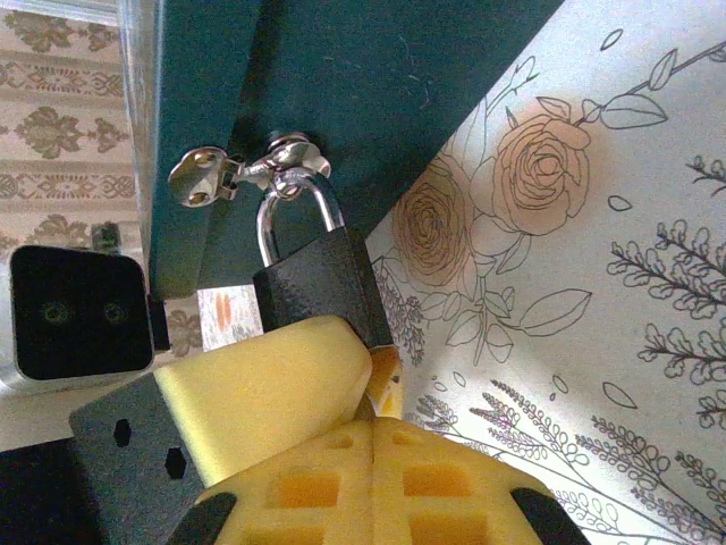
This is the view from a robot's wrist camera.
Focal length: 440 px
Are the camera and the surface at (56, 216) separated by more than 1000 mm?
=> No
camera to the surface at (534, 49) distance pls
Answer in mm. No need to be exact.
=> Looking through the camera, the surface at (534, 49) is about 95 mm away.
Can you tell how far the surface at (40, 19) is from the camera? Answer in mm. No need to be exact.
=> Measured from the camera, the surface at (40, 19) is 579 mm away.
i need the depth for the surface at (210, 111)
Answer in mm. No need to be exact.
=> In camera coordinates, the surface at (210, 111) has a depth of 85 mm.
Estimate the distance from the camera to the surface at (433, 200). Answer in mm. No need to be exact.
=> Relative to the camera, the surface at (433, 200) sits at a depth of 130 mm.
